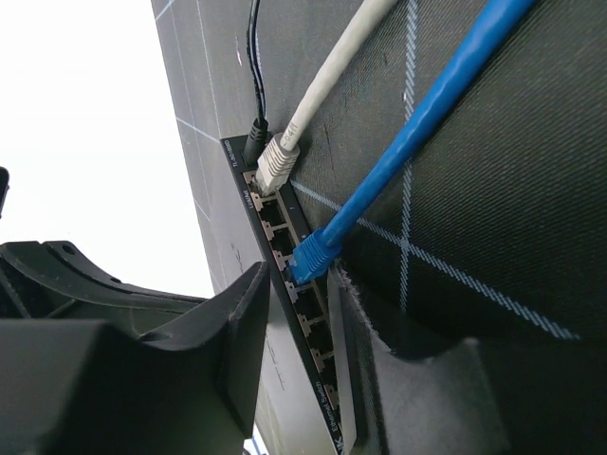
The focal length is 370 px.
Between the surface at (289, 90) and the surface at (546, 175), which is at greater depth? The surface at (289, 90) is more distant.
camera to the surface at (139, 272) distance pls
Use centimetres. Its depth is about 55 centimetres.
What's the 3D distance the surface at (125, 118) to the surface at (546, 175) in centimetres? Estimated: 51 centimetres.
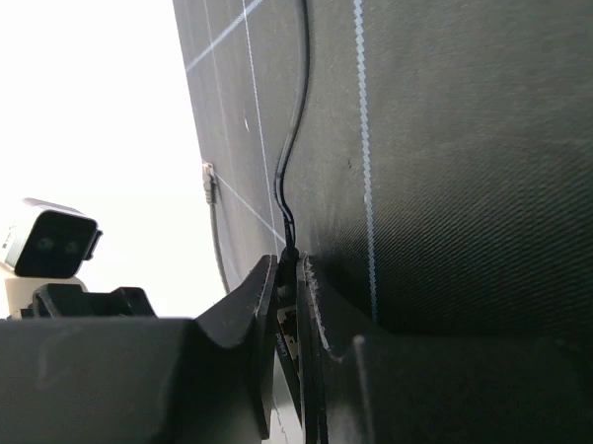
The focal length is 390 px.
Between the surface at (260, 330) and the surface at (210, 143), which is at greater depth? The surface at (210, 143) is more distant.
camera to the surface at (433, 33) distance pls
Use centimetres. Its depth is about 7 centimetres.
What's the 3D distance the surface at (259, 318) to the surface at (210, 143) in centimetres? Estimated: 32 centimetres.
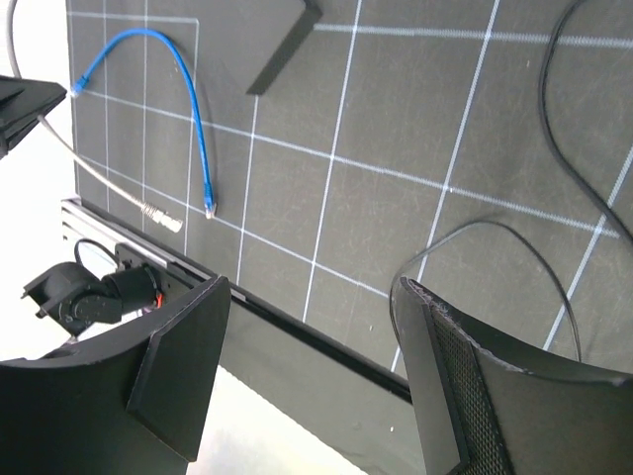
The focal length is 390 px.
Between the surface at (129, 353) and the surface at (253, 428), which is at greater depth? The surface at (253, 428) is more distant.
camera to the surface at (512, 188) distance pls
Use centimetres. Its depth is about 27 centimetres.
What's the 3D distance the surface at (90, 241) to the surface at (253, 428) in centimetres? Estimated: 43 centimetres.
